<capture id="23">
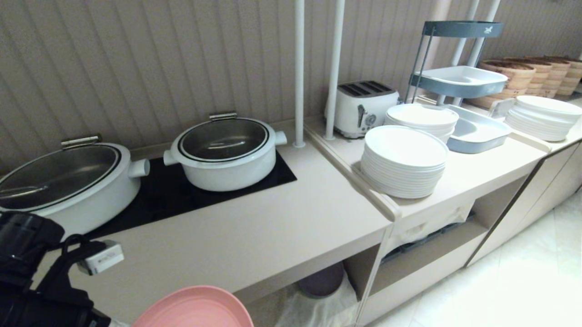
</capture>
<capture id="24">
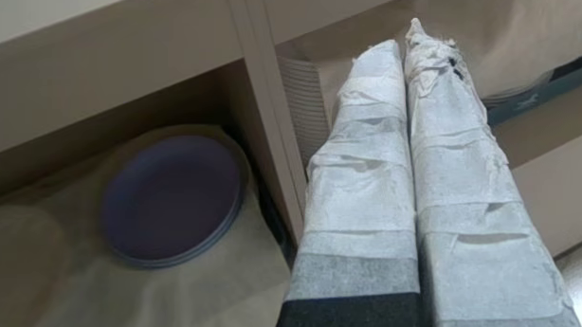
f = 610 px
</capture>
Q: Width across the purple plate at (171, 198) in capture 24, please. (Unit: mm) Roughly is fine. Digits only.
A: 203
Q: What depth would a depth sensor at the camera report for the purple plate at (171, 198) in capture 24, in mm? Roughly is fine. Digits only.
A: 797
